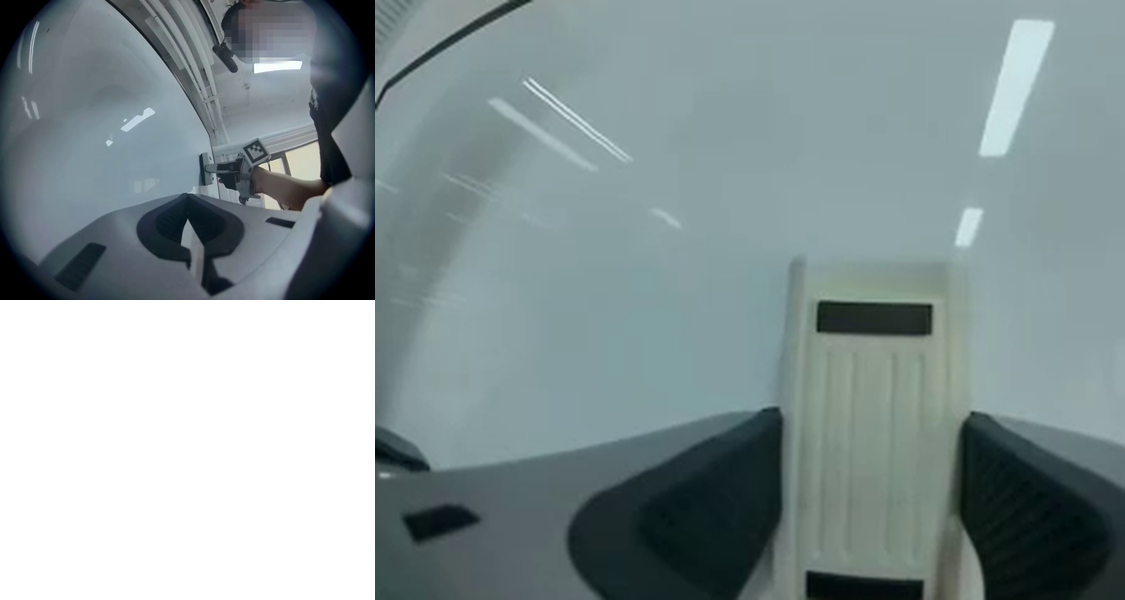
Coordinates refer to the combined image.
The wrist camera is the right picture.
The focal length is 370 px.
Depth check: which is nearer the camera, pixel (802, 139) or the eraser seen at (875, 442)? The eraser seen at (875, 442) is closer to the camera.
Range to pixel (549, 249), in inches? Depth: 8.2 in.
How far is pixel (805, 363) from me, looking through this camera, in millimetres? It's roughly 102 mm from the lens.
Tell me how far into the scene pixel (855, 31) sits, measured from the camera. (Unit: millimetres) About 151 mm from the camera.
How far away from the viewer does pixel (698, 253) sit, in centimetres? I'd say 16.4 cm.
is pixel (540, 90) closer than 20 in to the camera Yes.
